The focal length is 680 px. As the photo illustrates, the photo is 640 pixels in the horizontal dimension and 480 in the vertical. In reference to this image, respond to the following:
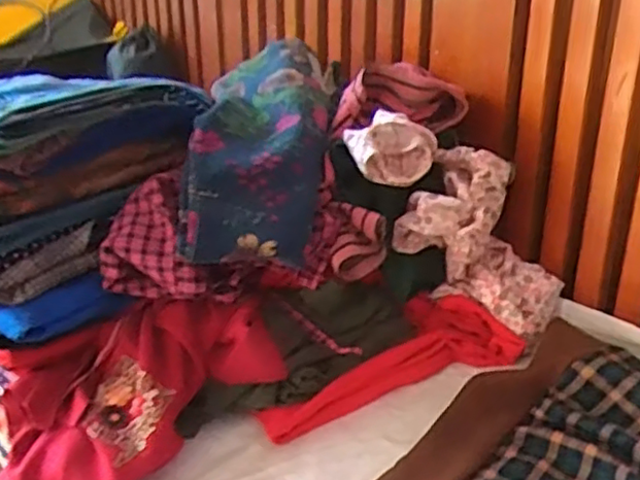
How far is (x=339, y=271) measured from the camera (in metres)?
0.631

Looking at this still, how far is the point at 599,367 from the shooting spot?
58.9 centimetres

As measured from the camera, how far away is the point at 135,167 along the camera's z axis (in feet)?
2.200

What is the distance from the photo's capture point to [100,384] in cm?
62.3

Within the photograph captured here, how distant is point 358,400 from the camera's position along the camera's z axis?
64.9 cm

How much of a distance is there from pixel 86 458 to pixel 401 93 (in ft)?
1.487

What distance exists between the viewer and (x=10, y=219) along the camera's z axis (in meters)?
0.615

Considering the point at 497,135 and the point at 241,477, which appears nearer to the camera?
the point at 241,477

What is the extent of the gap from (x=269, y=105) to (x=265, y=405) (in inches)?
11.81

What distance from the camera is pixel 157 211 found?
62.3 cm

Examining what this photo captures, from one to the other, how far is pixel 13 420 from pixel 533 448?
18.32 inches

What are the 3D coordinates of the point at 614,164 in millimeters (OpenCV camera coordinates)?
(276, -71, 639)

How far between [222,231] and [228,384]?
5.89 inches

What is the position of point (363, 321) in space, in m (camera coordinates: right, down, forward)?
(0.043, 0.082, 0.681)

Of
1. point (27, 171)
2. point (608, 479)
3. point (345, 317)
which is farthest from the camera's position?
point (345, 317)

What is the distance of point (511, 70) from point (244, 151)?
283 millimetres

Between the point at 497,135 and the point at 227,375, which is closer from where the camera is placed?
the point at 227,375

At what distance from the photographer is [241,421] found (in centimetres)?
64.3

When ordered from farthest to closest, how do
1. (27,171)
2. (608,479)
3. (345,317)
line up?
(345,317) > (27,171) > (608,479)

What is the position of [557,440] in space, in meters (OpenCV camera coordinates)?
(0.199, 0.169, 0.574)

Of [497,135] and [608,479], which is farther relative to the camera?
[497,135]

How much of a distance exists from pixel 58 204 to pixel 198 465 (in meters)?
0.269

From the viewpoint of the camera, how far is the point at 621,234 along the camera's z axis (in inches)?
25.82
